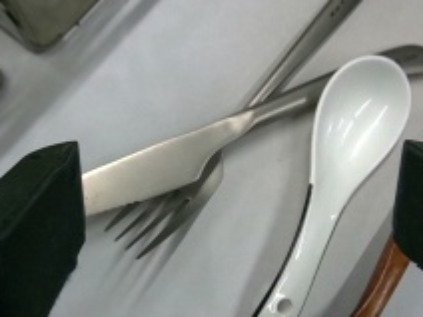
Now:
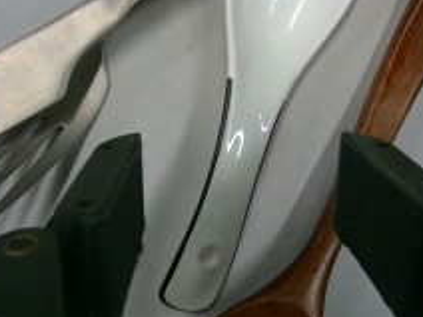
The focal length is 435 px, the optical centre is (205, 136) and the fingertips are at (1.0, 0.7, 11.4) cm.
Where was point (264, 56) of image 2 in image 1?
[334, 173]
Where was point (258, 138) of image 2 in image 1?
[326, 227]
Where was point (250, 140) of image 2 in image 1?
[320, 228]
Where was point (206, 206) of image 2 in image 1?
[287, 270]
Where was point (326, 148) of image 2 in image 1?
[369, 244]
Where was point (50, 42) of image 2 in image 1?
[196, 140]
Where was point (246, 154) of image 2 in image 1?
[317, 237]
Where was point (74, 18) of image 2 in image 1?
[212, 128]
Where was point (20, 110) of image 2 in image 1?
[171, 182]
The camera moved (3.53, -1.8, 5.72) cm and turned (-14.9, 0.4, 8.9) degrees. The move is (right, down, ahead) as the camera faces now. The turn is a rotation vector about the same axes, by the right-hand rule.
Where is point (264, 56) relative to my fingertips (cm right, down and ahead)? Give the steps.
In image 1: (334, 173)
Lens distortion: small
Corrected for the turn = (334, 173) rotated by (14.9, -0.4, -8.9) degrees = (328, 39)
Shift in x = 328 - 264 = 64 px
Pixels from centre = 328 - 205 = 123 px
Depth = (focal length · move right - pixels from centre · move ahead) / shift = (435 · 3.53 - 123 · 5.72) / 64 = (1535.55 - 703.56) / 64 = 831.99 / 64 = 13.0 cm
Right of the camera = (x - centre x) · depth / focal length = (264 - 205) · 13.0 / 435 = 1.8 cm
Down from the camera = (y - centre y) · depth / focal length = (56 - 136) · 13.0 / 435 = -2.4 cm
Offset = (right, down, depth) - fingertips = (1.8, -2.4, 13.0) - (1.0, 0.7, 11.4) = (0.8, -3.1, 1.6) cm
Would the fingertips close on that exact spot? no
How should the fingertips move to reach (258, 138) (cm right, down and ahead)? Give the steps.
In image 1: (326, 227)
Lens distortion: small
Corrected for the turn = (326, 227) rotated by (14.9, -0.4, -8.9) degrees = (325, 94)
Shift in x = 325 - 258 = 67 px
Pixels from centre = 325 - 205 = 120 px
Depth = (focal length · move right - pixels from centre · move ahead) / shift = (435 · 3.53 - 120 · 5.72) / 67 = (1535.55 - 686.4) / 67 = 849.15 / 67 = 12.7 cm
Right of the camera = (x - centre x) · depth / focal length = (258 - 205) · 12.7 / 435 = 1.5 cm
Down from the camera = (y - centre y) · depth / focal length = (138 - 136) · 12.7 / 435 = 0.1 cm
Offset = (right, down, depth) - fingertips = (1.5, 0.1, 12.7) - (1.0, 0.7, 11.4) = (0.5, -0.6, 1.3) cm
Would the fingertips close on that exact spot? maybe
